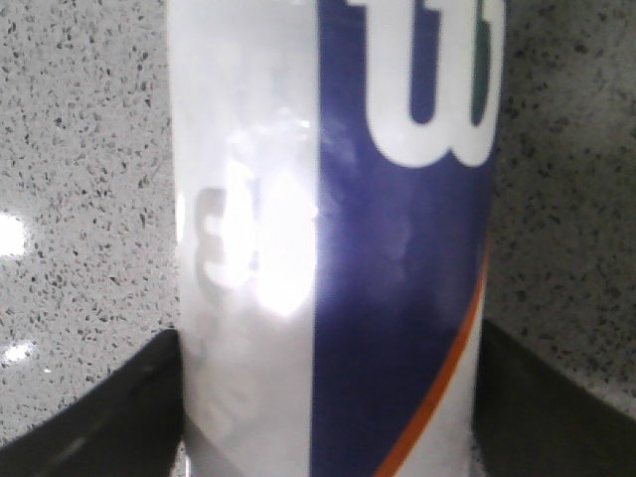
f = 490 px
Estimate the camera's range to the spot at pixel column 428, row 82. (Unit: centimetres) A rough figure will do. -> 8 cm.
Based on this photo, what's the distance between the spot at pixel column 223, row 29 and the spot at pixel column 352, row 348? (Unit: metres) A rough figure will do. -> 0.06 m.
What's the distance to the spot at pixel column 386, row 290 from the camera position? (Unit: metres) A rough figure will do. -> 0.08 m.
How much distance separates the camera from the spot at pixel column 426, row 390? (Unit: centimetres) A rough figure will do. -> 9 cm.
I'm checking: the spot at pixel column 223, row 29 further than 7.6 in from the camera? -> No.
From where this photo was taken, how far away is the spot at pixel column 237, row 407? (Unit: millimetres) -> 91 mm.
